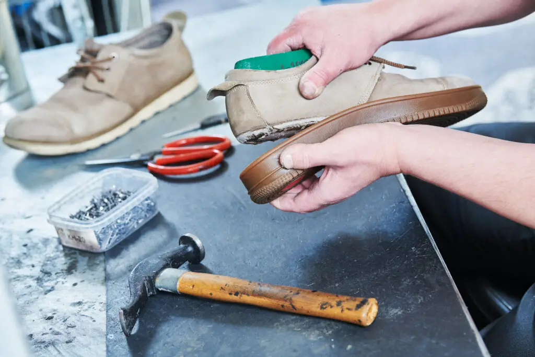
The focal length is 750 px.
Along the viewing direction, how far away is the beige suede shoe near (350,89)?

about 32.6 inches

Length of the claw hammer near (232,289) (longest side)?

about 9.0 inches

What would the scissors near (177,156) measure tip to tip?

about 7.3 inches

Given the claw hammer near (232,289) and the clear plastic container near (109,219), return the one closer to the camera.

the claw hammer

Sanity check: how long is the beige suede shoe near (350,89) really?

about 11.6 inches

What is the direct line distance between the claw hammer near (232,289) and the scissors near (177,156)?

about 11.8 inches

